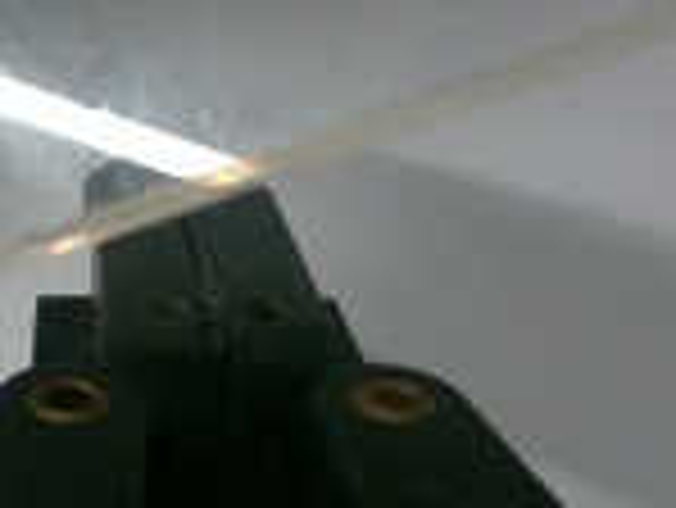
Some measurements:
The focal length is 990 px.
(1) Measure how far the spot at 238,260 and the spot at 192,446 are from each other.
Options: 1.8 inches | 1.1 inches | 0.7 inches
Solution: 0.7 inches
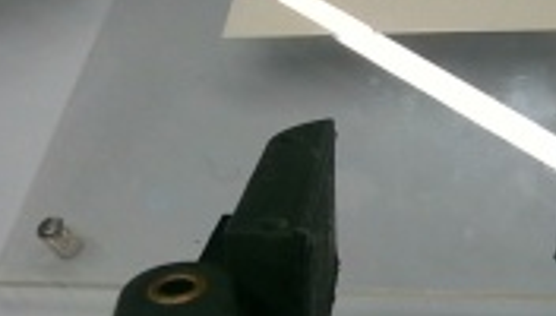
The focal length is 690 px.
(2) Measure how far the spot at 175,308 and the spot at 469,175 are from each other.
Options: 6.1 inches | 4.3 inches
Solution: 6.1 inches
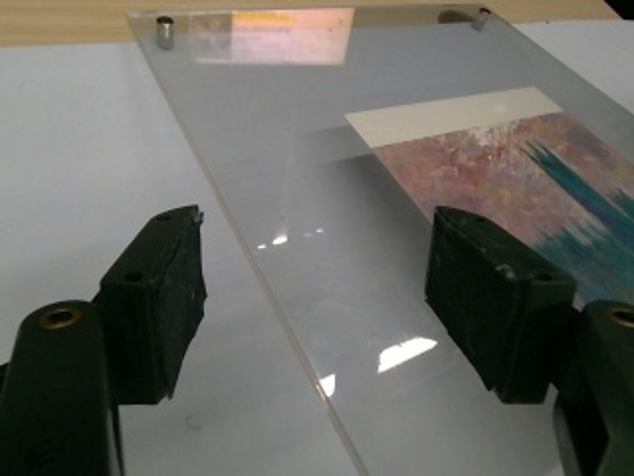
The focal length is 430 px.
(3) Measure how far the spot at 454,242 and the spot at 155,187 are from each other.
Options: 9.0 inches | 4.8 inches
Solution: 4.8 inches
